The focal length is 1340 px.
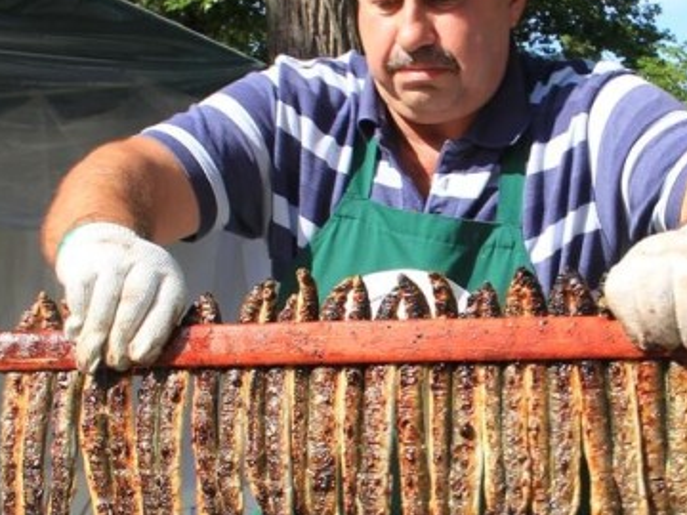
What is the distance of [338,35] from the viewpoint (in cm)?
555

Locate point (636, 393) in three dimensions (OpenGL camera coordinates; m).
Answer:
(0.34, -0.16, -1.59)

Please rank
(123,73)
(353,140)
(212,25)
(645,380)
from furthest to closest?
1. (212,25)
2. (123,73)
3. (353,140)
4. (645,380)

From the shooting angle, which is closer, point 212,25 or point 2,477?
point 2,477

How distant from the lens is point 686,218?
5.91 feet

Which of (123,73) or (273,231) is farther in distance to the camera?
(123,73)

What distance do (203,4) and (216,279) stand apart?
24.4ft

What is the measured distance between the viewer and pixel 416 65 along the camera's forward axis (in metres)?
2.09

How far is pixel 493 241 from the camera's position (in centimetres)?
211

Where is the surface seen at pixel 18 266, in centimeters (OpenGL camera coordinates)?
(-203, -5, -828)

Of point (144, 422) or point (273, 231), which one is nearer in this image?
point (144, 422)

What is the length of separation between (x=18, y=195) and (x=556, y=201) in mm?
5631

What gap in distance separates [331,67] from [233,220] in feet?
1.07

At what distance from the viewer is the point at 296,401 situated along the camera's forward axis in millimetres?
1700

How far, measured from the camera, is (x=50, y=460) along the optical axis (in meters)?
1.78

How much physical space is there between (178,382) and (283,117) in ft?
2.15

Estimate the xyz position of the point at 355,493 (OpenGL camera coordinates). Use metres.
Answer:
(0.02, -0.30, -1.71)

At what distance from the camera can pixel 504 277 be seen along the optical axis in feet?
6.82

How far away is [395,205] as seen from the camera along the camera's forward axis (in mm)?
2194

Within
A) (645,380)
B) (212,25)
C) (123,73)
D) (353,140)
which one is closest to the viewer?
(645,380)

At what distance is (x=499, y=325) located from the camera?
161 cm

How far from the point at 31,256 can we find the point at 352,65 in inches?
245

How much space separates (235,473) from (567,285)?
490 millimetres
